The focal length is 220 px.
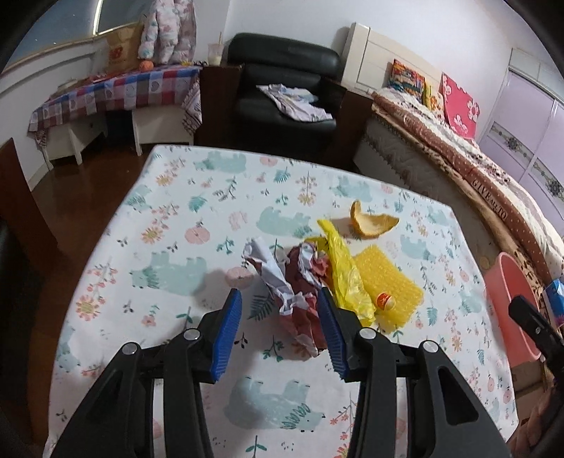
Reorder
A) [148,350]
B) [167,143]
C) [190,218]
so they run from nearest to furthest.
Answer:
[148,350] < [190,218] < [167,143]

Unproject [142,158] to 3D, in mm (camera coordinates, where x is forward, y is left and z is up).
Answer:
(1064, 839, 492)

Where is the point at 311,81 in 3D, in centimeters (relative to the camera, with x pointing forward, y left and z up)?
(120.2, -21.2, 109.1)

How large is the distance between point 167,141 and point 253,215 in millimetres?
1180

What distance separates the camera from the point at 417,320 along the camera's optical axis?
0.576 ft

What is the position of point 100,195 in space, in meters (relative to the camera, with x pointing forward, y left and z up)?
(0.833, 0.946, 0.234)

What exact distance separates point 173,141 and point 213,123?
292mm

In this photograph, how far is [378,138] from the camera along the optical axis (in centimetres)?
99.7

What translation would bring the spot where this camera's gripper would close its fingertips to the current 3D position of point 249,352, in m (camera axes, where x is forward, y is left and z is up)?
(0.005, 0.021, -0.043)

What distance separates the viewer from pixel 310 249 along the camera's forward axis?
0.513ft

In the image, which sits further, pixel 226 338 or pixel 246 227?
pixel 246 227

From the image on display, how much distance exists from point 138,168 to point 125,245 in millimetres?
1150

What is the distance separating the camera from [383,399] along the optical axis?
0.045 metres

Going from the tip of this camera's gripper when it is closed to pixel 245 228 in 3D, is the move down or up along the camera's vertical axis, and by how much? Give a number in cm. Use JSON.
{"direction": "up", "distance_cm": 4.6}

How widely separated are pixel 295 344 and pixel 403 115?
117.2 cm

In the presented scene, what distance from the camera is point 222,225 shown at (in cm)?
20.5

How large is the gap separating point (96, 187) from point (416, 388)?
138.1 cm

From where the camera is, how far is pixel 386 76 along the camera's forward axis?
4.082 feet

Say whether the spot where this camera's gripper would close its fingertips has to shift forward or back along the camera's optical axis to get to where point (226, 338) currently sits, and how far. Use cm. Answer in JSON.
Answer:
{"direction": "back", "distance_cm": 4.5}

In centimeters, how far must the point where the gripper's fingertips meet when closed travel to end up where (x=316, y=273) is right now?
3.4

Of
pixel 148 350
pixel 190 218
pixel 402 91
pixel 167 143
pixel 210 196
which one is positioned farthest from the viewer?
pixel 402 91

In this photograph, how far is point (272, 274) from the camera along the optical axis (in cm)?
13.0

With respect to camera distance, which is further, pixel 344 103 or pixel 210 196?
pixel 344 103

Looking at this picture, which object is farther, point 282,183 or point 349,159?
point 349,159

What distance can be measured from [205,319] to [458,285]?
305 millimetres

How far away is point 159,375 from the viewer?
61mm

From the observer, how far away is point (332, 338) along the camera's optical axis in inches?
3.35
